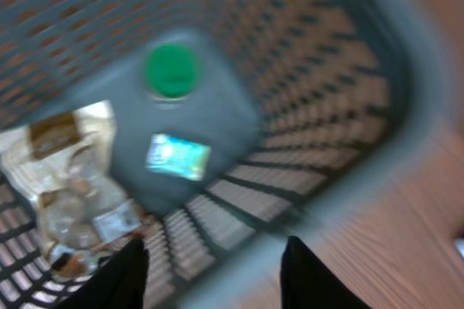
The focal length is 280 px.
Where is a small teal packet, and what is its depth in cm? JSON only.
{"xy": [178, 156], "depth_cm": 39.0}
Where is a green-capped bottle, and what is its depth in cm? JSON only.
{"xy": [172, 70], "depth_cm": 34.9}
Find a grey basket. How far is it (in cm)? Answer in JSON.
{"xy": [328, 94], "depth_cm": 29.1}
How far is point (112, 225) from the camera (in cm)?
37.0
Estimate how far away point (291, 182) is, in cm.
24.6
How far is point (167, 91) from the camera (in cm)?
35.1
